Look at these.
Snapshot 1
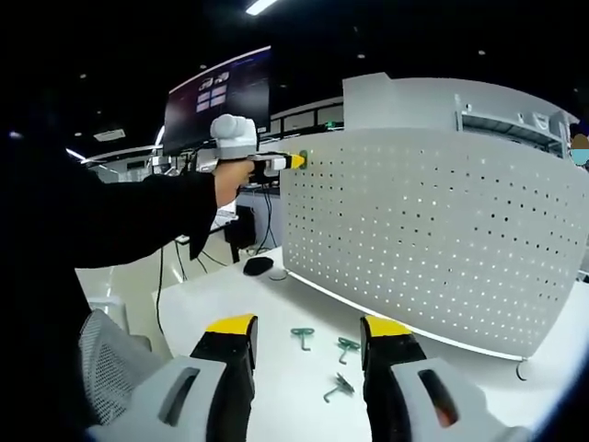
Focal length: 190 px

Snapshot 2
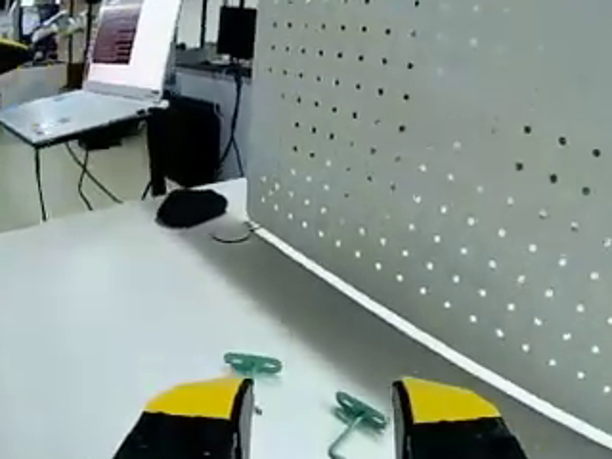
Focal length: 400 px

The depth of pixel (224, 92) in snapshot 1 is 55cm.
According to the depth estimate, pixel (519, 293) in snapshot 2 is 27cm from the camera.
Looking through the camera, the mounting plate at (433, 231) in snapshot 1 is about 27cm away.
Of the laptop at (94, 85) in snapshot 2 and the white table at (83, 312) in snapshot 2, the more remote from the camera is the laptop.
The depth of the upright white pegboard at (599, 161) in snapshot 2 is 20cm.
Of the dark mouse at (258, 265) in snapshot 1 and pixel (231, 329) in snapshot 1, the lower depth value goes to pixel (231, 329) in snapshot 1.
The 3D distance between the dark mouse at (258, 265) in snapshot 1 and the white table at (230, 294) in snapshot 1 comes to 15cm.
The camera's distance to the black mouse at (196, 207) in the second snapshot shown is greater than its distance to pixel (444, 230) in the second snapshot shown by 24cm.
